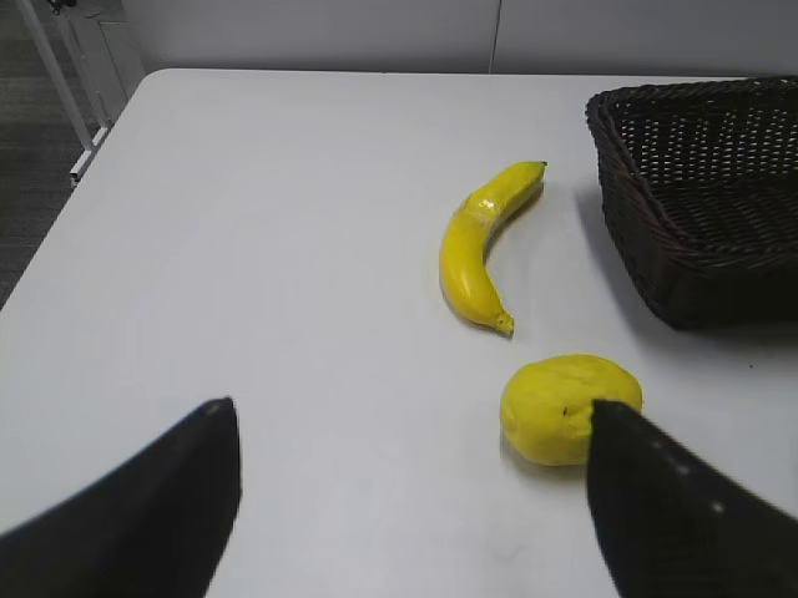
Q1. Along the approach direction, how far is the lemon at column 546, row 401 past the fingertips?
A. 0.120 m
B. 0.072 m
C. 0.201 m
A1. C. 0.201 m

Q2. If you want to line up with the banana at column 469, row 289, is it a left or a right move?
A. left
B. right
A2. B. right

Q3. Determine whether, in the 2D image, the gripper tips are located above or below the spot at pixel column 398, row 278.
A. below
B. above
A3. A. below

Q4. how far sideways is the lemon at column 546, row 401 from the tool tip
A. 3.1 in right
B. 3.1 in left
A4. A. 3.1 in right

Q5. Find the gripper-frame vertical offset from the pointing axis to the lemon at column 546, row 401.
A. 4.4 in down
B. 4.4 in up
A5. A. 4.4 in down

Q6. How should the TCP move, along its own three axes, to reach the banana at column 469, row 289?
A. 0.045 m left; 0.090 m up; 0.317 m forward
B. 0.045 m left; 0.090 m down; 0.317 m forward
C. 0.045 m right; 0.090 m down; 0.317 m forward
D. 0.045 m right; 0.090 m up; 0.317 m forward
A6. C. 0.045 m right; 0.090 m down; 0.317 m forward

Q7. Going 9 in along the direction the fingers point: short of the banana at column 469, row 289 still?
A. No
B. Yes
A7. B. Yes

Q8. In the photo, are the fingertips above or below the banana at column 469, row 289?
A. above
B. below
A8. B. below

